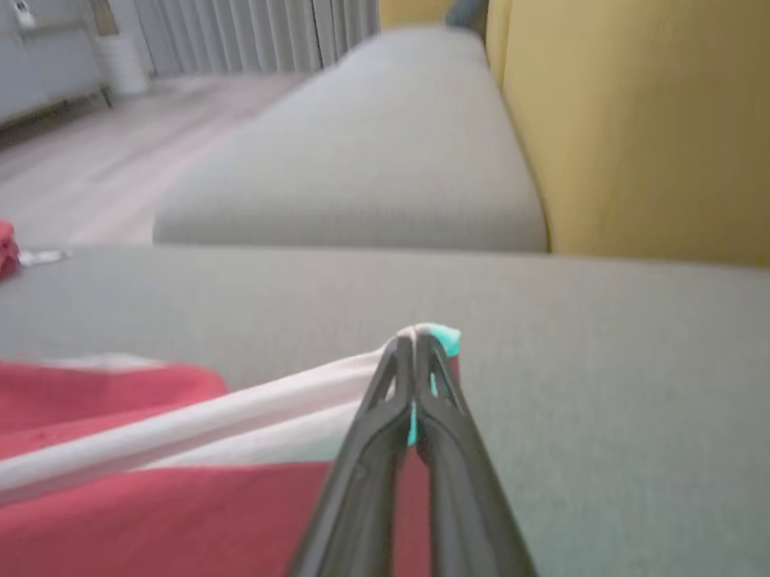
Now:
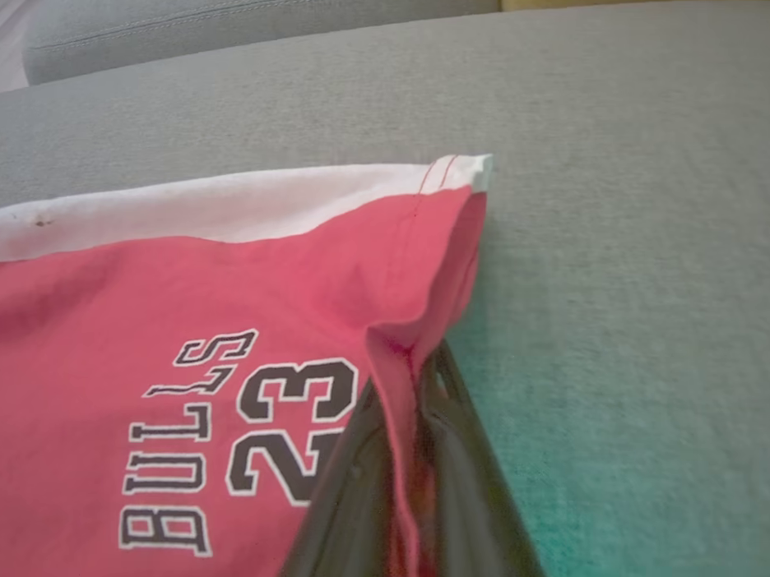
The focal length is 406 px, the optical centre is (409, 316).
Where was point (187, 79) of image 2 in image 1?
[331, 273]
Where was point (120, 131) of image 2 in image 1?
[279, 307]
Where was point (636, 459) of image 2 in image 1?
out of view
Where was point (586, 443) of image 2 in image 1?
out of view
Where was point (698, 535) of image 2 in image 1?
out of view
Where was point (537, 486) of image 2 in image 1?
out of view
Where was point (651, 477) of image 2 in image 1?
out of view
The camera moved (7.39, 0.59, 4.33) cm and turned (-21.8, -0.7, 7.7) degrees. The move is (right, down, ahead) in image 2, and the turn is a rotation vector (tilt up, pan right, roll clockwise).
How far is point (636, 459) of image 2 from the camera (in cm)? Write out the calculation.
In image 1: out of view, so can't triangulate
Depth ~ 12.5 cm
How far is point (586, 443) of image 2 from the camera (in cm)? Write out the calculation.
In image 1: out of view, so can't triangulate
Depth ~ 12.8 cm
